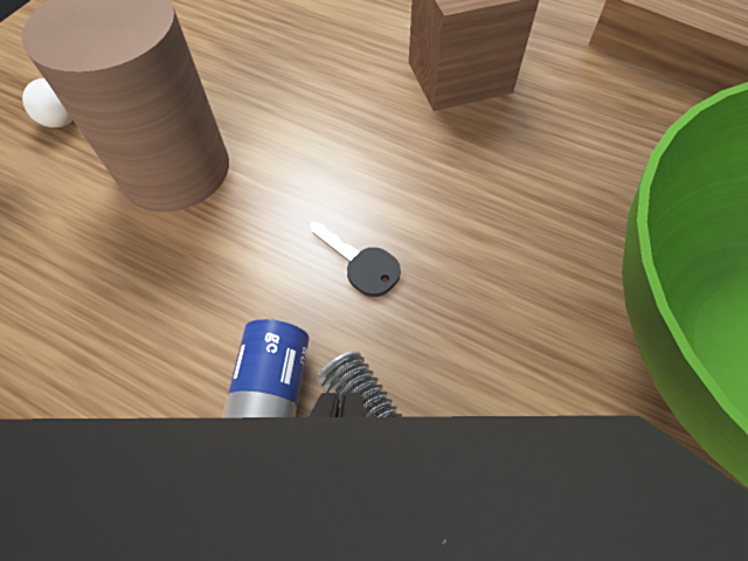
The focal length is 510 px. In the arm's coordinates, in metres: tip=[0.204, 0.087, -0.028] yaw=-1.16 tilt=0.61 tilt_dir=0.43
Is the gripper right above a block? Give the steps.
Block: at (468, 48)
Where the gripper would land if lowered vertically: (347, 441)
Gap right in the image ≈ 0.059 m
Gap up in the image ≈ 0.183 m
Image right, in the arm's axes = (cos(yaw), sin(yaw)) = (cos(-1.16), sin(-1.16)) = (0.399, -0.917)
Image up, in the arm's axes = (-sin(yaw), cos(yaw)) = (0.917, 0.399)
Move = gap right × image right + gap up × image up = 0.059 × (0.399, -0.917) + 0.183 × (0.917, 0.399) = (0.191, 0.019) m
Goal = tip + move = (0.204, 0.087) + (0.191, 0.019) = (0.395, 0.106) m
Length of the move = √(0.191² + 0.019²) = 0.192 m
Lined up (within 0.02 m)? 0.192 ≥ 0.02, so no
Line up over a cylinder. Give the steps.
Cylinder: at (132, 96)
Where the gripper would land if lowered vertically: (347, 441)
Gap right in the image ≈ -0.080 m
Gap up in the image ≈ 0.114 m
Image right, in the arm's axes = (cos(yaw), sin(yaw)) = (cos(-1.16), sin(-1.16)) = (0.399, -0.917)
Image up, in the arm's axes = (-sin(yaw), cos(yaw)) = (0.917, 0.399)
Move = gap right × image right + gap up × image up = -0.080 × (0.399, -0.917) + 0.114 × (0.917, 0.399) = (0.073, 0.119) m
Goal = tip + move = (0.204, 0.087) + (0.073, 0.119) = (0.277, 0.206) m
Length of the move = √(0.073² + 0.119²) = 0.140 m
Lined up to begin with (within 0.02 m)? 0.140 ≥ 0.02, so no
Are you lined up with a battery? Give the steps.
Battery: at (268, 371)
Where the gripper would land if lowered vertically: (347, 441)
Gap right in the image ≈ -0.027 m
Gap up in the image ≈ 0.020 m
Image right, in the arm's axes = (cos(yaw), sin(yaw)) = (cos(-1.16), sin(-1.16)) = (0.399, -0.917)
Image up, in the arm's axes = (-sin(yaw), cos(yaw)) = (0.917, 0.399)
Move = gap right × image right + gap up × image up = -0.027 × (0.399, -0.917) + 0.020 × (0.917, 0.399) = (0.008, 0.033) m
Goal = tip + move = (0.204, 0.087) + (0.008, 0.033) = (0.212, 0.120) m
Length of the move = √(0.008² + 0.033²) = 0.034 m
Lined up (within 0.02 m)? 0.034 ≥ 0.02, so no
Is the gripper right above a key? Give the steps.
Key: at (364, 264)
Where the gripper would land if lowered vertically: (347, 441)
Gap right in the image ≈ 0.007 m
Gap up in the image ≈ 0.078 m
Image right, in the arm's axes = (cos(yaw), sin(yaw)) = (cos(-1.16), sin(-1.16)) = (0.399, -0.917)
Image up, in the arm's axes = (-sin(yaw), cos(yaw)) = (0.917, 0.399)
Move = gap right × image right + gap up × image up = 0.007 × (0.399, -0.917) + 0.078 × (0.917, 0.399) = (0.074, 0.025) m
Goal = tip + move = (0.204, 0.087) + (0.074, 0.025) = (0.278, 0.112) m
Length of the move = √(0.074² + 0.025²) = 0.078 m
Lined up (within 0.02 m)? 0.078 ≥ 0.02, so no
